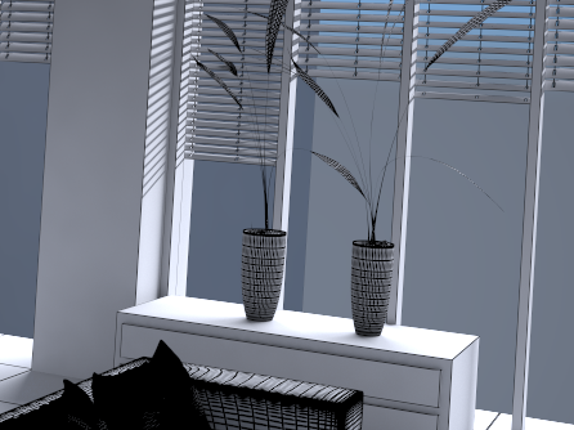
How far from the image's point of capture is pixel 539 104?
540 centimetres

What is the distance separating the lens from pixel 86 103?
5.99m

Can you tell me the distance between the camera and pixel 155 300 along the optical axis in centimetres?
600

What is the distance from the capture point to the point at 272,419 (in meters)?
3.94

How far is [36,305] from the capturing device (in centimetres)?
619

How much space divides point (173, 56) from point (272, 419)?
2686 millimetres

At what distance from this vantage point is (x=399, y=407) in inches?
204

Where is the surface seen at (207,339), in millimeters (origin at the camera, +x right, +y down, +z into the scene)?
(-374, 578, 5465)

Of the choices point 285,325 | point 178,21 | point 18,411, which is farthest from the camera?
point 178,21

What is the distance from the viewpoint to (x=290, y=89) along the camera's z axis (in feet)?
19.2

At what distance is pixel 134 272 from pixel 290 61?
136cm

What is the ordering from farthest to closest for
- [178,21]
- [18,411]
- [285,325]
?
[178,21]
[285,325]
[18,411]

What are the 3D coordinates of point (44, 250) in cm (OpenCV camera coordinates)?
(-130, 18, 615)

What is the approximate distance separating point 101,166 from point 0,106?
283 inches

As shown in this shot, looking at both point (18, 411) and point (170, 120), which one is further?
point (170, 120)

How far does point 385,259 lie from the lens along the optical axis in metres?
5.37

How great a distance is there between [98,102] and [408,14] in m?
1.70

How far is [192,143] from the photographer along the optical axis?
6.23m

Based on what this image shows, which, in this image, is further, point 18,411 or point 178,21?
point 178,21

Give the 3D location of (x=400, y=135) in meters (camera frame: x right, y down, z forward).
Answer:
(0.57, -0.40, 5.66)

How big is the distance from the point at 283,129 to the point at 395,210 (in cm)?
72

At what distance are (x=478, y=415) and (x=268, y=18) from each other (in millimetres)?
2268
